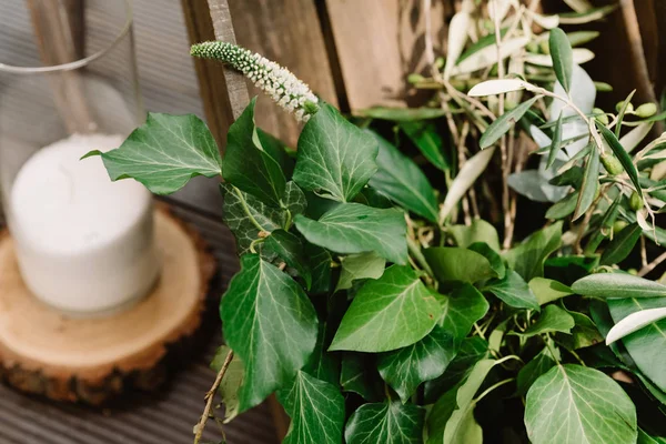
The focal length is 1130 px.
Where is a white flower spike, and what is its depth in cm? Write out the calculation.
Location: (263, 77)
Edges: (193, 44), (318, 109)
Size in the image = sqrt((318 - 193)^2 + (109 - 44)^2) = 141 px
Physical size: about 7.9 cm
Distance from the camera = focal length * physical size / size in the image = 1130 * 7.9 / 141 = 63.3 cm
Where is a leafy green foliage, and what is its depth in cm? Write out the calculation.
Location: (164, 153)
Edges: (83, 157), (217, 145)
Size in the image = sqrt((217 - 83)^2 + (157 - 145)^2) = 135 px
Physical size: about 7.4 cm
Distance from the camera = focal length * physical size / size in the image = 1130 * 7.4 / 135 = 61.9 cm
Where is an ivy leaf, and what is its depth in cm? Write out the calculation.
Location: (266, 328)
Edges: (256, 254), (270, 393)
Size in the image = sqrt((270 - 256)^2 + (393 - 254)^2) = 140 px
Physical size: about 7.2 cm
Distance from the camera = focal length * physical size / size in the image = 1130 * 7.2 / 140 = 58.1 cm
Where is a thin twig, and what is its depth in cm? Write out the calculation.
Location: (211, 399)
Edges: (194, 443), (231, 350)
Size in the image = sqrt((231 - 194)^2 + (443 - 350)^2) = 100 px
Physical size: about 5.6 cm
Distance from the camera = focal length * physical size / size in the image = 1130 * 5.6 / 100 = 63.3 cm
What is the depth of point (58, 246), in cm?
95.1
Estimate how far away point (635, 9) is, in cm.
82.6
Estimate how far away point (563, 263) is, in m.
0.731
